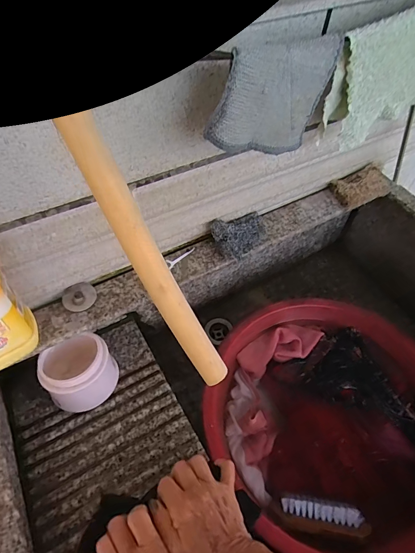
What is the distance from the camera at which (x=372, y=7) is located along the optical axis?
16.55 inches

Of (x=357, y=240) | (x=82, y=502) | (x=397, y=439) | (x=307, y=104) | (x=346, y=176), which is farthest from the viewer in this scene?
(x=357, y=240)

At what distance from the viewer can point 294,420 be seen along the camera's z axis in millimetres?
561

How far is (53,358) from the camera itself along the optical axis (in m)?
0.545

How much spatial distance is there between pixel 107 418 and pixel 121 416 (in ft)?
0.064

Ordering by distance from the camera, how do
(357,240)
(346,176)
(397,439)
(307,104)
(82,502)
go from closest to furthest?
(307,104)
(82,502)
(397,439)
(346,176)
(357,240)

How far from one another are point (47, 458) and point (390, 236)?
2.321ft

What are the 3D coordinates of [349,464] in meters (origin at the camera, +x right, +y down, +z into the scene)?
(0.207, 0.273, 0.515)

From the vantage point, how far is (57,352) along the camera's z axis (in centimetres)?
54.9

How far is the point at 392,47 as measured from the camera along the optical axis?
39.5 centimetres

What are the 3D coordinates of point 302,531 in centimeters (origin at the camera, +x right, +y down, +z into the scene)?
(12.4, 33.4, 46.4)

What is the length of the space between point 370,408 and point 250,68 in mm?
510

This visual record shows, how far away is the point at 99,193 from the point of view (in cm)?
22.2

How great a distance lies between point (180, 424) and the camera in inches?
19.59

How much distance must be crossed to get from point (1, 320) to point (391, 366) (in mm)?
574

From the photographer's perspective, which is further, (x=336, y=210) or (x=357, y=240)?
(x=357, y=240)

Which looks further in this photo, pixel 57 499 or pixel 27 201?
pixel 57 499

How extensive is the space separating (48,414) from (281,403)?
35.8 cm

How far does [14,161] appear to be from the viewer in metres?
0.348

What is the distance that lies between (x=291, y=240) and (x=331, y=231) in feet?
0.403

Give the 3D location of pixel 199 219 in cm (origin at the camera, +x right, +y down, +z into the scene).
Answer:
(-1.3, -8.7, 54.2)

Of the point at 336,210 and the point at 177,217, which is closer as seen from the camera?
the point at 177,217

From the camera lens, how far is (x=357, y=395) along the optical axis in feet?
1.868
